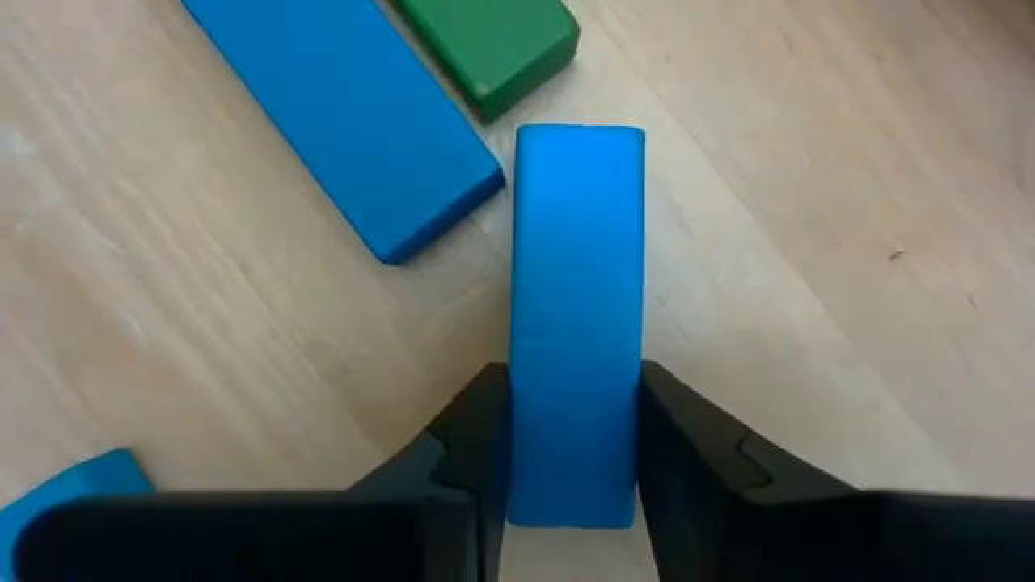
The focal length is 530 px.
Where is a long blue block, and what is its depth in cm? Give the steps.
Position in the image: (382, 138)
Opposite edges: (286, 138), (406, 45)
Span in pixels = sqrt((406 - 286)^2 + (138 - 45)^2) = 152 px
Physical span: about 2.7 cm
Depth = focal length * physical span / span in pixels = 530 * 2.7 / 152 = 9.4 cm
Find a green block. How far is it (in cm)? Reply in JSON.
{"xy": [502, 42], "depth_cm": 9.3}
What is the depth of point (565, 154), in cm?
9.0
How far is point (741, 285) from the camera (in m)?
0.104
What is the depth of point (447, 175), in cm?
9.2
